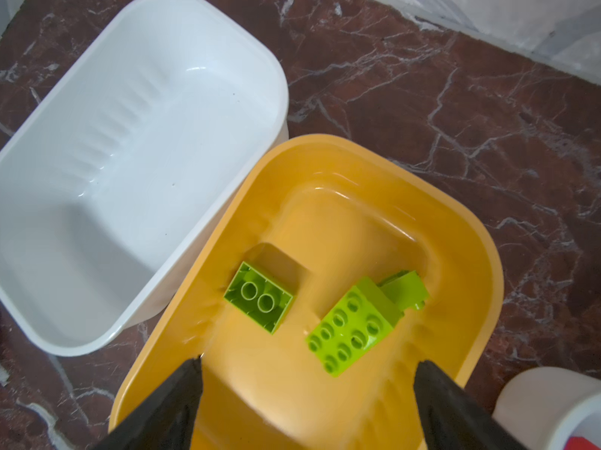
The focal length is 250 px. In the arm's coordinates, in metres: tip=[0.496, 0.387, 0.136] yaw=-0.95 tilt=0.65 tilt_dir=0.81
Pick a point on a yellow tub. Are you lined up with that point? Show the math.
Yellow tub: pixel (472, 249)
Spot straight below the gripper: (319, 325)
Offset right in the image ≈ 0.094 m
Offset up in the image ≈ 0.046 m
Image right, in the arm's axes = (cos(yaw), sin(yaw)) = (cos(-0.95), sin(-0.95)) = (0.582, -0.813)
Image up, in the arm's axes = (-sin(yaw), cos(yaw)) = (0.813, 0.582)
Move = offset right × image right + offset up × image up = 0.094 × (0.582, -0.813) + 0.046 × (0.813, 0.582) = (0.092, -0.050) m
Goal = tip + move = (0.496, 0.387) + (0.092, -0.050) = (0.588, 0.337) m
Distance to move = √(0.092² + (-0.050)²) = 0.105 m
Lined up (within 0.02 m)? 0.105 ≥ 0.02, so no
